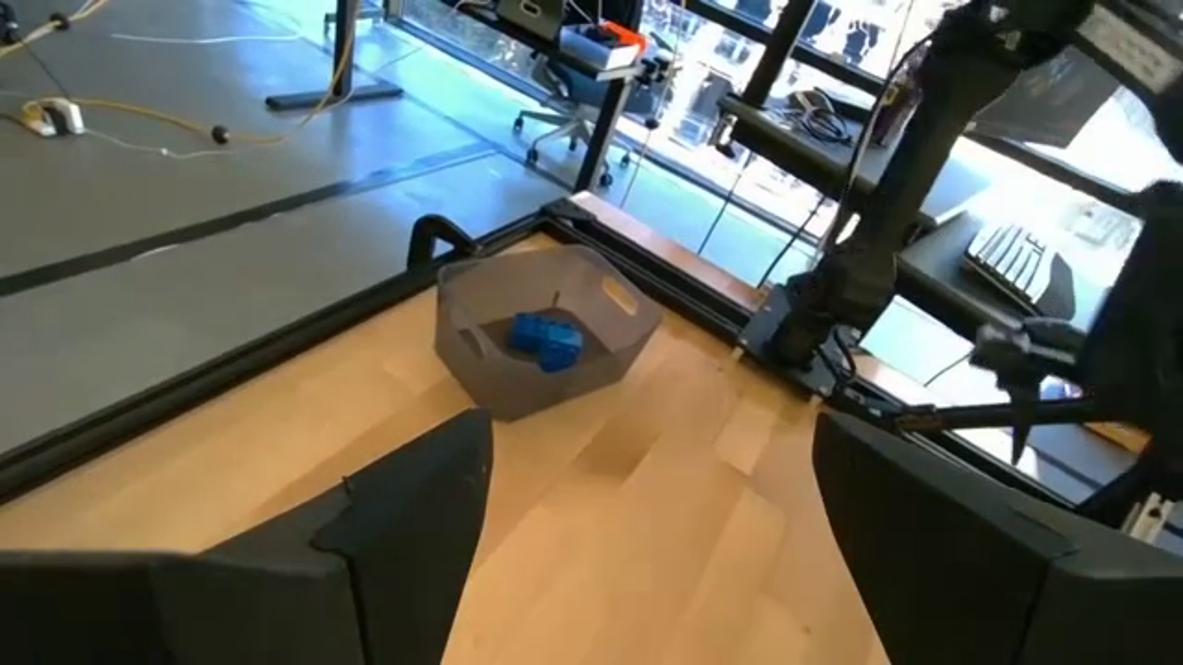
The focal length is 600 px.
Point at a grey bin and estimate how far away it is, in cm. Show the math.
Pixel: (561, 283)
Opposite edges: (440, 356), (638, 290)
Apparent span = √((638 − 440)² + (356 − 290)²) = 209 px
True span ≈ 22.6 cm
Depth = focal length × true span ÷ apparent span = 600 × 22.6 ÷ 209 = 64.9 cm
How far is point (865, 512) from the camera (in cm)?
8.7
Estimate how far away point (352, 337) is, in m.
0.57
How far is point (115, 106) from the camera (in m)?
2.54
